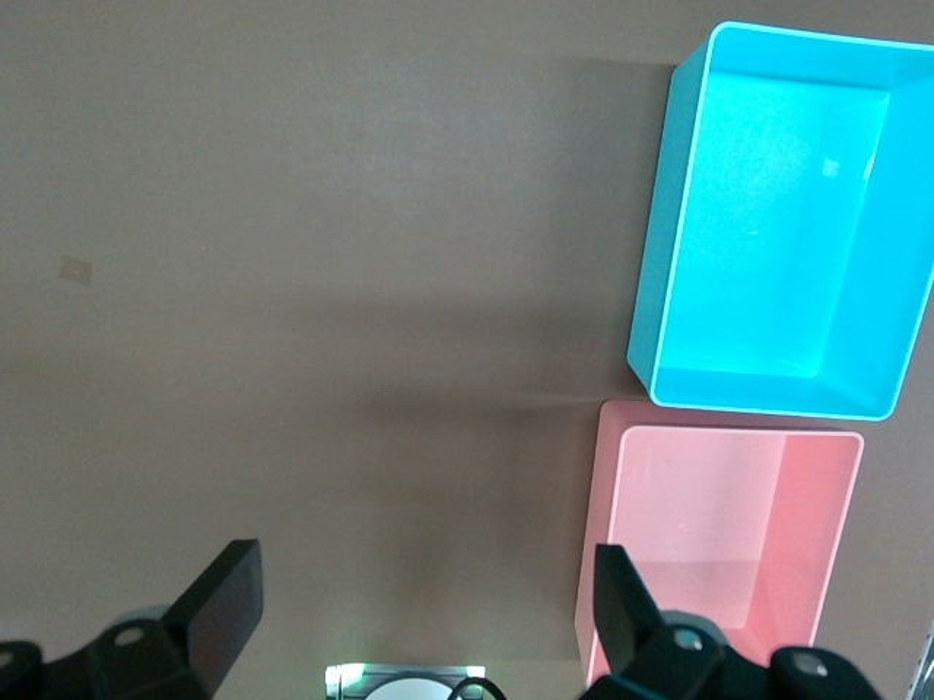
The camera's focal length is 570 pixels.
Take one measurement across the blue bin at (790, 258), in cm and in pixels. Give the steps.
True size ≈ 32.3 cm
Edges: (768, 412), (814, 34)
Size in pixels = √((814 - 768)² + (412 - 34)²) = 381 px
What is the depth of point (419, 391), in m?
0.607
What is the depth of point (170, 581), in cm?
64.8
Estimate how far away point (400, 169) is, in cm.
54.9
